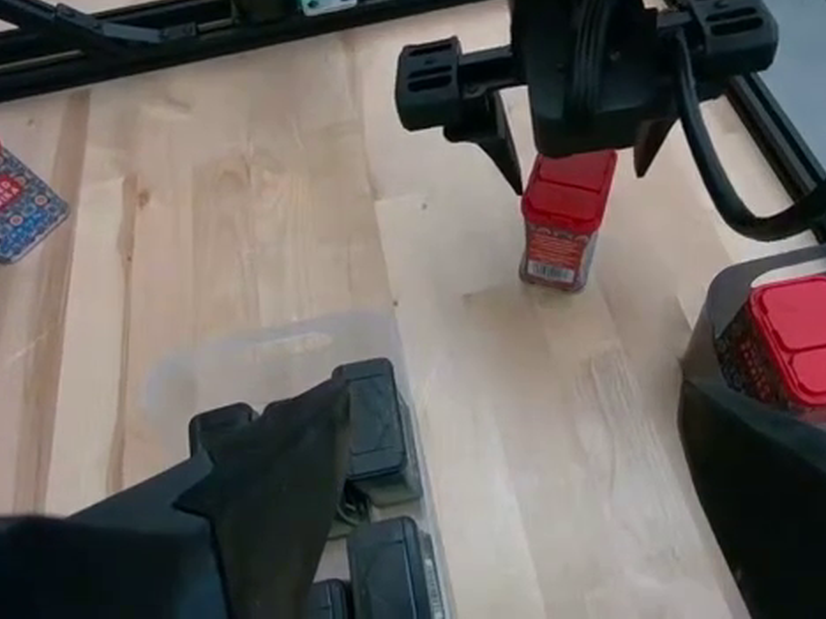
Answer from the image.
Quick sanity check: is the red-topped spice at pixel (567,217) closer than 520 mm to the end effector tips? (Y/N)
Y.

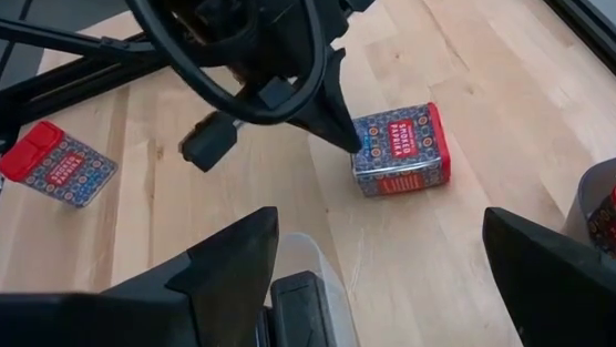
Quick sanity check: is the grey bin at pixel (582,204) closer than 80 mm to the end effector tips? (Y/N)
N.

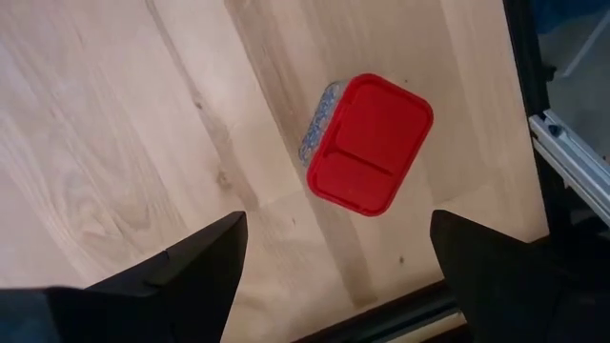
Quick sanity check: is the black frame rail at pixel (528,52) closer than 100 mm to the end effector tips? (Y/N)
N.

